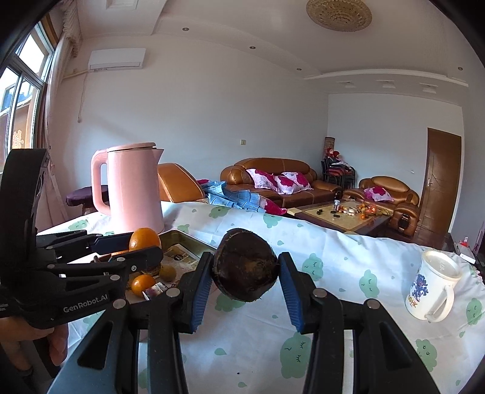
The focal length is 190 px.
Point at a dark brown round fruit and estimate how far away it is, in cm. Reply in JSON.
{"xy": [245, 268], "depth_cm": 10.1}
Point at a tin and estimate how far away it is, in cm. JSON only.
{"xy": [185, 239], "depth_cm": 36.1}
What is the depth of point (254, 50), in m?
2.35
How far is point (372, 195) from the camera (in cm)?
272.3
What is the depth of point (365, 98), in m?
3.08
